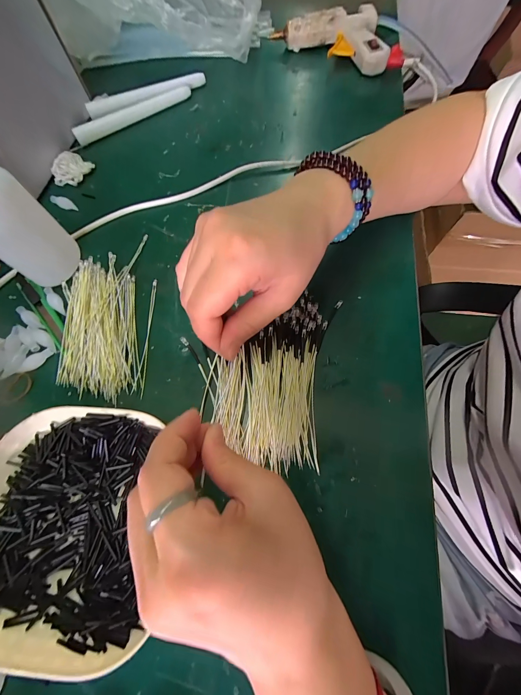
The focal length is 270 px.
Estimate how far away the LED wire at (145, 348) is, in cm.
23.8
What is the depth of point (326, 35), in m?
0.342
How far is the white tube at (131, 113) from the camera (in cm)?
33.6
